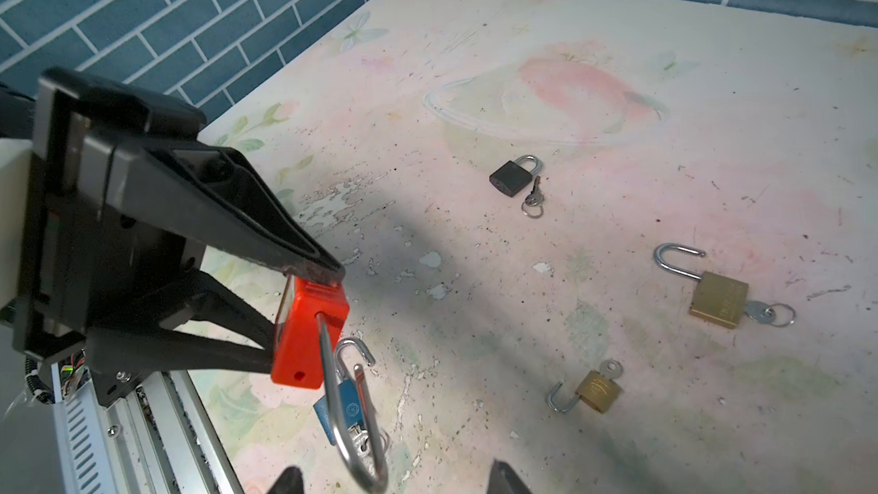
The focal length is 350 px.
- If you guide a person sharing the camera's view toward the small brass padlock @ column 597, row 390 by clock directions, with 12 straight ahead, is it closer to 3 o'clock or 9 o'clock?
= 3 o'clock
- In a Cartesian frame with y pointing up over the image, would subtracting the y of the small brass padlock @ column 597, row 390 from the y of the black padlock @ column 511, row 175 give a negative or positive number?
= positive
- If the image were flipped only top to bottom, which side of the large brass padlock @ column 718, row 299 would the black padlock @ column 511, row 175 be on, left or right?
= left
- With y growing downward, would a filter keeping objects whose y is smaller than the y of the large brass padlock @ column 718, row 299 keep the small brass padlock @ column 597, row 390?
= no
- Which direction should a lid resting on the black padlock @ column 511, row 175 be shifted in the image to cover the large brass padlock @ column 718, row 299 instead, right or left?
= right
